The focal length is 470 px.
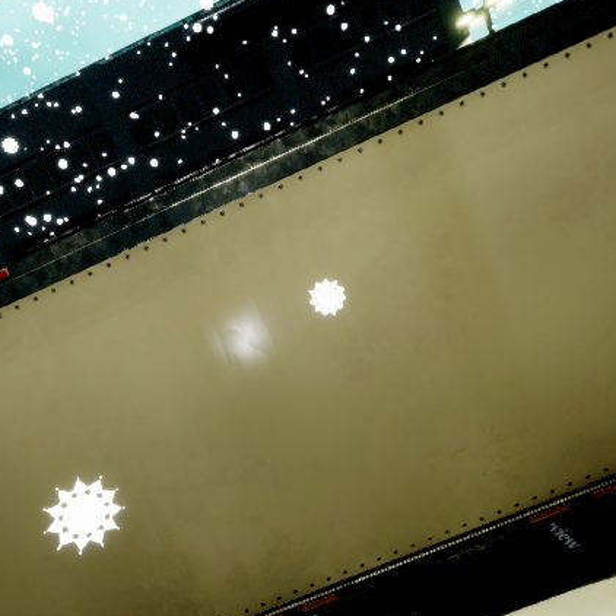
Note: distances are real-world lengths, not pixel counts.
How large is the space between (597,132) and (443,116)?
0.87 m

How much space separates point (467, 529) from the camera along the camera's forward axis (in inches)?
117

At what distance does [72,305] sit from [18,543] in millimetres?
1618

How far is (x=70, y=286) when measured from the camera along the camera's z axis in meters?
2.69

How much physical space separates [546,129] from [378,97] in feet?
3.11

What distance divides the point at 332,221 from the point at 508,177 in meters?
1.02

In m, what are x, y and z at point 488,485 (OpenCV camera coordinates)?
(1.16, 1.15, 2.95)

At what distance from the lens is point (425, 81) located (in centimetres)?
279

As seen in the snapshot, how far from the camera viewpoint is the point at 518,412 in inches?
115

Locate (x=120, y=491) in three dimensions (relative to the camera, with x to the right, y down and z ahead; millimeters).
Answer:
(-1196, 1169, 2791)

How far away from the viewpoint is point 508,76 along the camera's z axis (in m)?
2.78

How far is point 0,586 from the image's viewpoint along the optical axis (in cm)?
278

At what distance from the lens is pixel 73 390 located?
8.95 feet

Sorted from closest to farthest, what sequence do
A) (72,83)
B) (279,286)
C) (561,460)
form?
1. (279,286)
2. (561,460)
3. (72,83)

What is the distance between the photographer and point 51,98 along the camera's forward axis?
22.5 meters

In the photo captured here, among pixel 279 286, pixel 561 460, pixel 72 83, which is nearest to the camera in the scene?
pixel 279 286

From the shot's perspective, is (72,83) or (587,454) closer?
(587,454)

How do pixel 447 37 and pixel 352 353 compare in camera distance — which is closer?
pixel 352 353

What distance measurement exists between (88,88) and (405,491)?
24.9 meters

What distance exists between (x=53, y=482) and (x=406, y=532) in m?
2.30

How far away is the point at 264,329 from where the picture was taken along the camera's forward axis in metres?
2.78

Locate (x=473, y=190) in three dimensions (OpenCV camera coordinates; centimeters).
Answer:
(93, -64, 281)

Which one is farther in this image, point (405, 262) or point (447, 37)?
point (447, 37)
